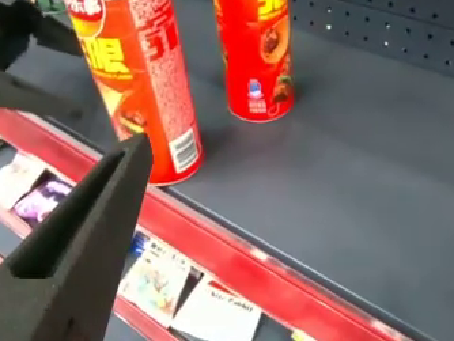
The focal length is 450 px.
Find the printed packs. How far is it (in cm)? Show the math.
Location: (193, 307)
Endpoints: (187, 300), (252, 339)
Apparent size = √((252 − 187)² + (339 − 300)²) = 76 px
Real size ≈ 12.5 cm
Depth = focal length × real size / apparent size = 450 × 12.5 / 76 = 74.0 cm
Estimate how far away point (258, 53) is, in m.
0.371
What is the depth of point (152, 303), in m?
0.746
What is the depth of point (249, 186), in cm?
36.9
